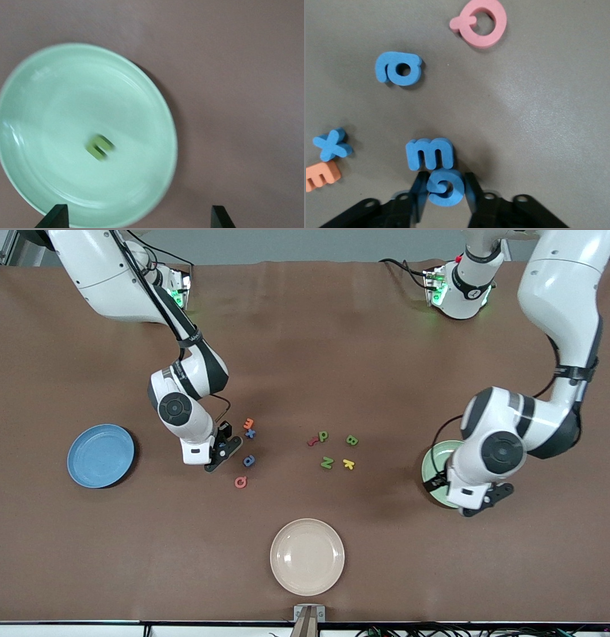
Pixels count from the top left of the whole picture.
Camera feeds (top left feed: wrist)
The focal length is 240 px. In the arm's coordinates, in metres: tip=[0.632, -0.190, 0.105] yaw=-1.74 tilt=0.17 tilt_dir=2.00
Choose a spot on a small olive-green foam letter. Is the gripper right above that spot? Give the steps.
Small olive-green foam letter: pixel (99, 146)
Going straight down, the gripper lands at: (157, 170)
Error right in the picture ≈ -0.066 m
Error up in the picture ≈ 0.021 m
Picture right, in the arm's axes = (cos(yaw), sin(yaw)) = (cos(-1.74), sin(-1.74)) = (-0.168, -0.986)
Picture up, in the arm's axes = (-sin(yaw), cos(yaw)) = (0.986, -0.168)
Move = error right * picture right + error up * picture up = -0.066 * (-0.168, -0.986) + 0.021 * (0.986, -0.168) = (0.032, 0.062) m
New position = tip + move = (0.632, -0.190) + (0.032, 0.062) = (0.664, -0.128) m
Distance to move = sqrt(0.032^2 + 0.062^2) = 0.070 m
Lined up (within 0.02 m)? 0.070 >= 0.02, so no
